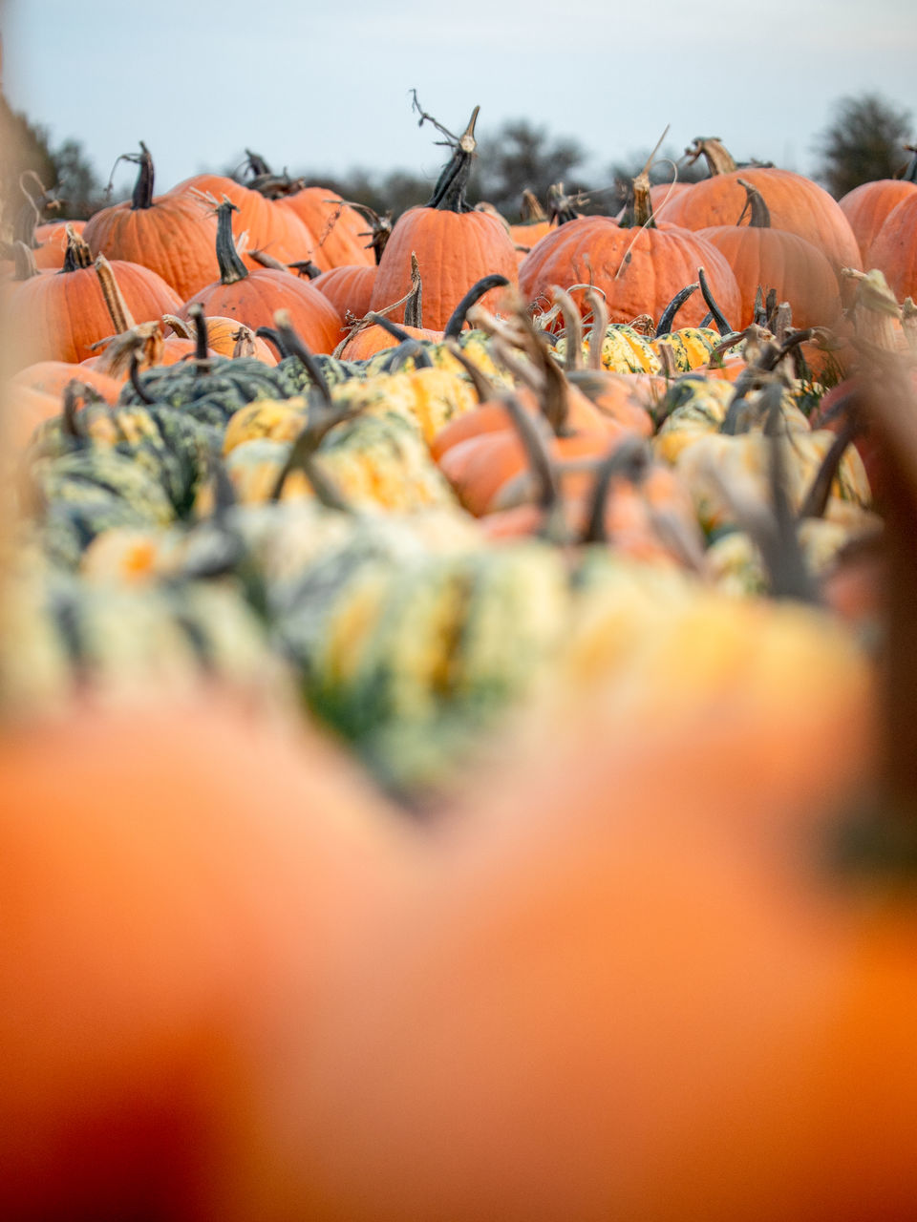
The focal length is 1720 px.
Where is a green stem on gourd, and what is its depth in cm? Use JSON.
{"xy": [606, 475], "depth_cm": 95.0}
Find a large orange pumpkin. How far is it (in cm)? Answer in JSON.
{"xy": [629, 265], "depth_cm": 244.7}
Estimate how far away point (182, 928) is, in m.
0.900
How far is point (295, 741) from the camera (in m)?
0.921
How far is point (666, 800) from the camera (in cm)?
89.6
